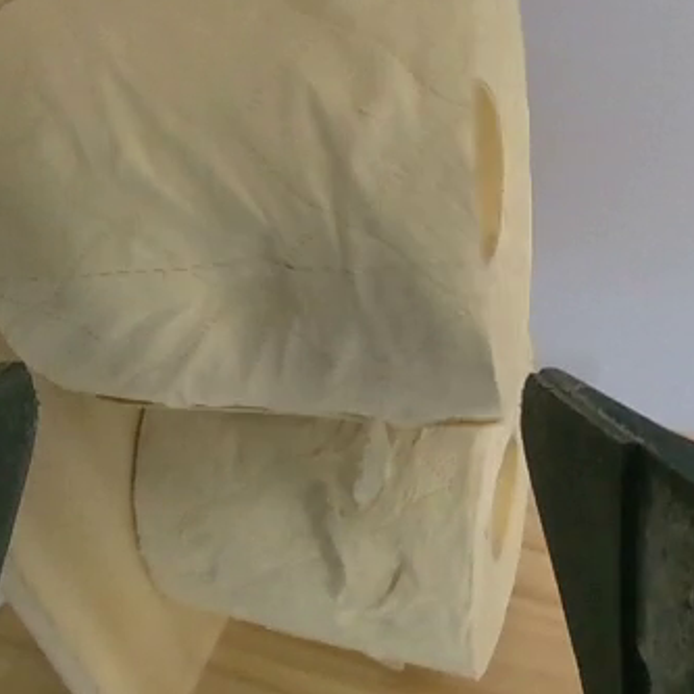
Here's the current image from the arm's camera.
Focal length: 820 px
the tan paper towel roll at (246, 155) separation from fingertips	4 cm.
